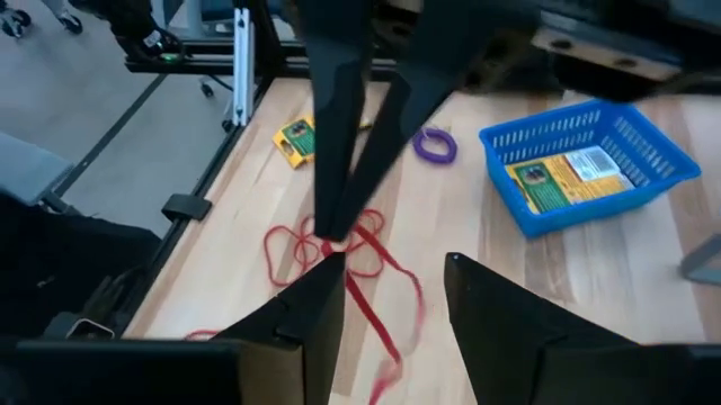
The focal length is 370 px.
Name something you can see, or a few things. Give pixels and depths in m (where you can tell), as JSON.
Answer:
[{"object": "thin red rubber band", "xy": [359, 264]}, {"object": "blue bin", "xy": [586, 169], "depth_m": 0.371}]

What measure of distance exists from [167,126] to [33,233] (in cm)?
132.8

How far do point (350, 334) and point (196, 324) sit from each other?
0.495ft

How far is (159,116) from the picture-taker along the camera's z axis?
1.940 metres

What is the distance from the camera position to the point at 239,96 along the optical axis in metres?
0.510

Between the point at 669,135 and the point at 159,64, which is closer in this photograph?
the point at 669,135

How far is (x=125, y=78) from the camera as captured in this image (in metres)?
2.222

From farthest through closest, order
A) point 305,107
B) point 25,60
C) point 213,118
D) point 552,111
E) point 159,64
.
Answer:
1. point 25,60
2. point 213,118
3. point 159,64
4. point 305,107
5. point 552,111

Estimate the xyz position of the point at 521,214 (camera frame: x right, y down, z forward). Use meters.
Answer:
(0.150, 0.009, 0.340)

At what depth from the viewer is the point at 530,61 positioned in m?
0.444

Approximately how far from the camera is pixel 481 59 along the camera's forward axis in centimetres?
10.6

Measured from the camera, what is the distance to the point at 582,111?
376 millimetres

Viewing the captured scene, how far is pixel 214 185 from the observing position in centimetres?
45.3

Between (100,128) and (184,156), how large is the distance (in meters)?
0.638

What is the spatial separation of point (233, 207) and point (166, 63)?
1.161ft

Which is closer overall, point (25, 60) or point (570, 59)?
point (570, 59)

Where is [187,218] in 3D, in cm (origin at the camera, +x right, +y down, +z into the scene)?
(-20.3, 1.7, 42.6)

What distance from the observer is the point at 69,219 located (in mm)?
736
